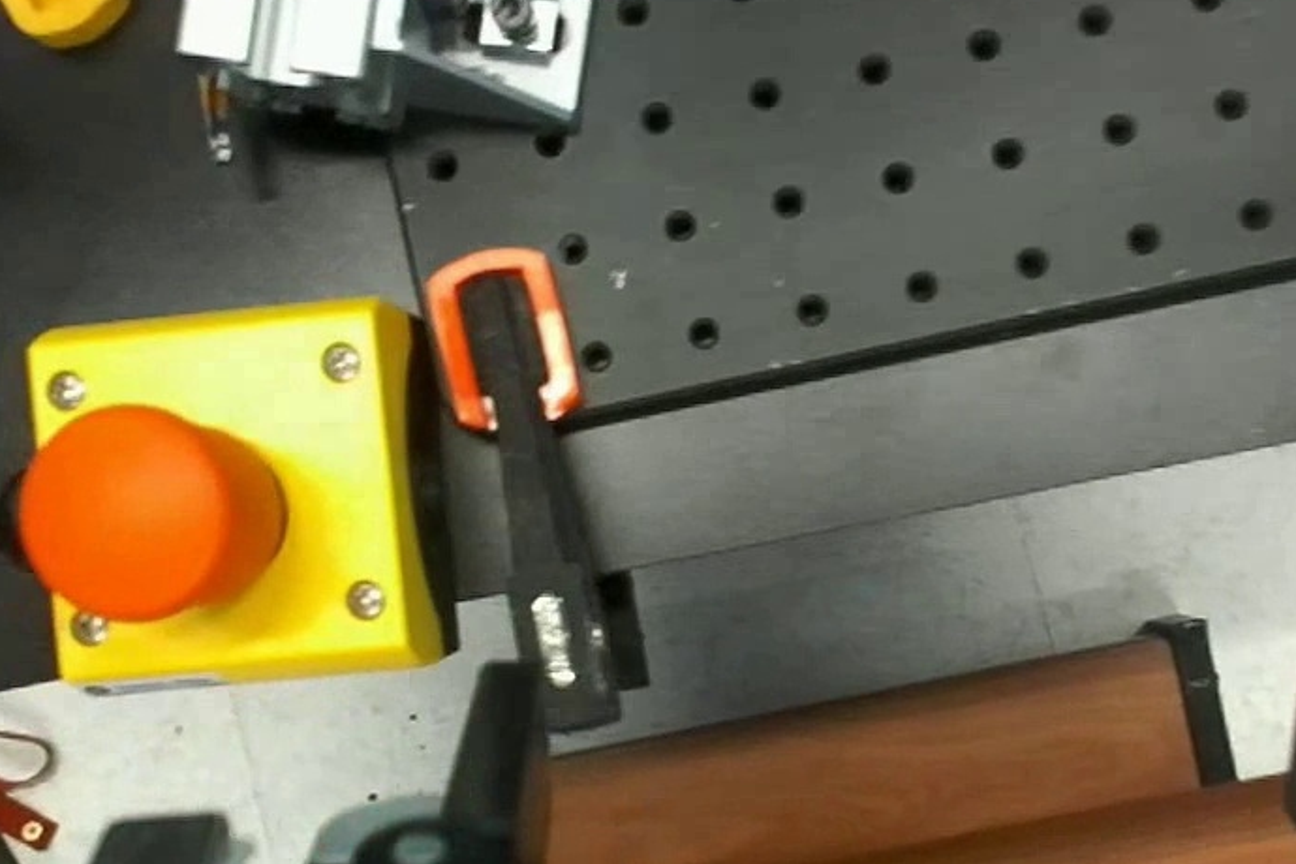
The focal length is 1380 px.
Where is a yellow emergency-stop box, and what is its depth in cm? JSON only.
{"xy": [292, 382], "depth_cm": 27.4}
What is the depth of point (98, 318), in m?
0.324
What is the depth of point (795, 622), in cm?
101.3
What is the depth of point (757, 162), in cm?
31.0
